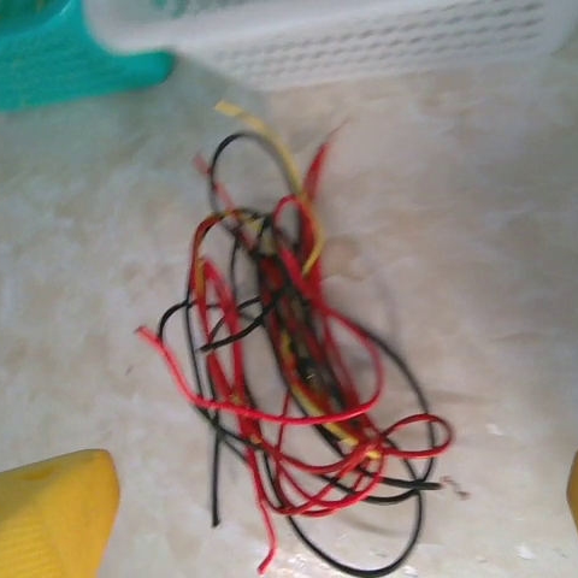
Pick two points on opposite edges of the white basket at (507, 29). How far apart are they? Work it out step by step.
Actual span ≈ 22.6 cm
Edges: (106, 44), (561, 44)
Span in pixels = 561 − 106 = 455 px
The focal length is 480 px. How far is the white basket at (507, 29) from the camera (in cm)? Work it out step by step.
Distance = focal length × actual span ÷ span in pixels = 480 × 22.6 ÷ 455 = 23.8 cm
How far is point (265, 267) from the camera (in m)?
0.265
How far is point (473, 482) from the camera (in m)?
0.229
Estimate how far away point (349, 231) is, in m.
0.277
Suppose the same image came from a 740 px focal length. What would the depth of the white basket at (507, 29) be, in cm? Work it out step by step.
Distance = focal length × actual span ÷ span in pixels = 740 × 22.6 ÷ 455 = 36.8 cm
